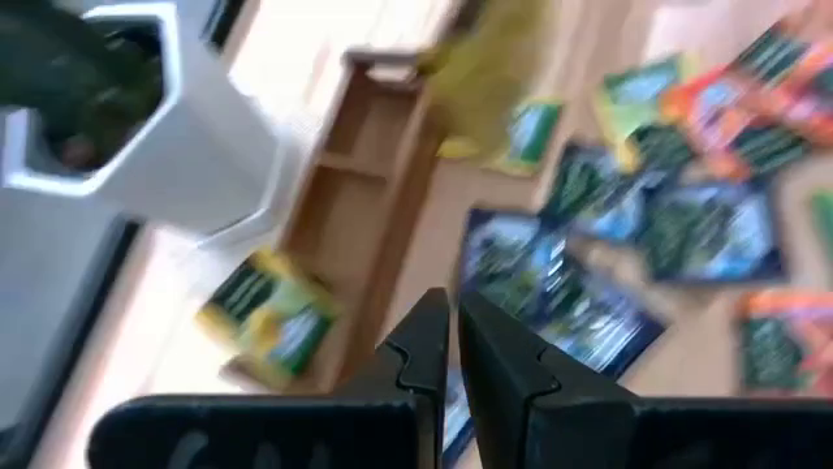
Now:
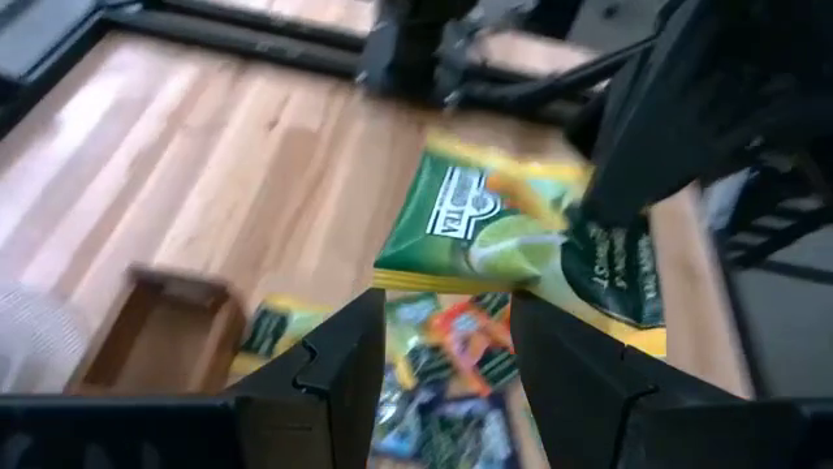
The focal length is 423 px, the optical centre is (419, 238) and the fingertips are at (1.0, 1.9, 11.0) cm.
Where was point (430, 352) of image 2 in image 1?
[662, 132]
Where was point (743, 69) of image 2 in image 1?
out of view
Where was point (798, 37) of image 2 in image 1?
out of view
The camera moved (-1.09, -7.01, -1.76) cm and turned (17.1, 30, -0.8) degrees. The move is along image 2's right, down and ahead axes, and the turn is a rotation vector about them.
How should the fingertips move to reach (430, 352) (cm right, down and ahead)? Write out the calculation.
Same point in image 1: (662, 132)
Lens distortion: small
Corrected for the turn = (662, 132) rotated by (-17.1, -30, 0.8) degrees = (415, 270)
Shift in y = 270 - 352 = -82 px
Pixels from centre = 270 - 238 = 32 px
Depth = (focal length × move down - pixels from centre × move ahead) / shift = (423 × (-7.01) - 32 × (-1.76)) / (-82) = (-2965.23 - (-56.32)) / (-82) = -2908.91 / (-82) = 35.5 cm
Right of the camera = (x - centre x) × depth / focal length = (430 - 419) × 35.5 / 423 = 0.9 cm
Down from the camera = (y - centre y) × depth / focal length = (352 - 238) × 35.5 / 423 = 9.6 cm
Offset = (right, down, depth) - fingertips = (0.9, 9.6, 35.5) - (1.0, 1.9, 11.0) = (-0.1, 7.7, 24.5) cm
Would the fingertips close on that exact spot? no
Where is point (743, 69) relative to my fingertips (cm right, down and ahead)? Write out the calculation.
Same point in image 1: out of view, so can't triangulate
Depth ≈ 12.8 cm
Right of the camera ≈ 10.0 cm
Down from the camera ≈ -5.2 cm
Offset = (right, down, depth) - fingertips = (10.0, -5.2, 12.8) - (1.0, 1.9, 11.0) = (9.0, -7.1, 1.8) cm
Would the fingertips close on that exact spot? no
